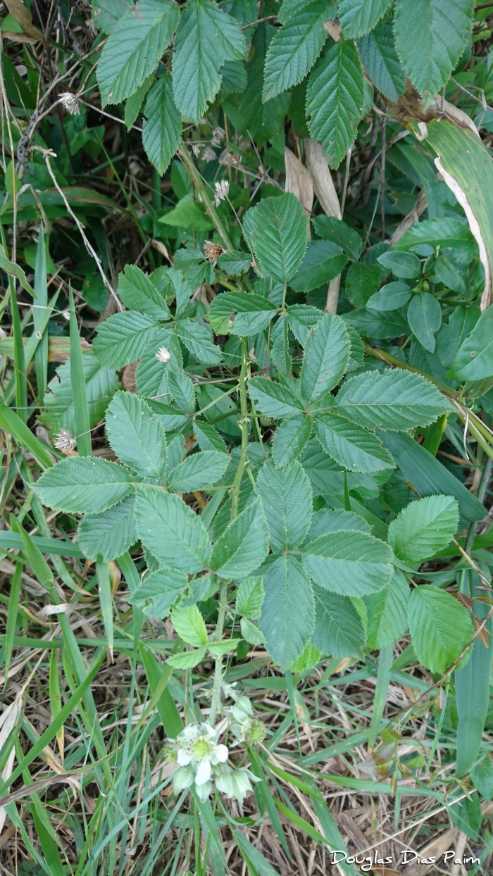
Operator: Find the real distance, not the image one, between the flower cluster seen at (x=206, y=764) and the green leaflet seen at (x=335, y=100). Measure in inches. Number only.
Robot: 15.6
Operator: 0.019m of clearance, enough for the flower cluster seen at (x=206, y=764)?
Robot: Nope
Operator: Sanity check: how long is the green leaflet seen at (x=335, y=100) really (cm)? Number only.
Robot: 8.2
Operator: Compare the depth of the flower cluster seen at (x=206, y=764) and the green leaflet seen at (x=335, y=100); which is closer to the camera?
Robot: flower cluster
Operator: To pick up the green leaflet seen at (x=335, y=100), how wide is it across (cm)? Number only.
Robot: 3.6
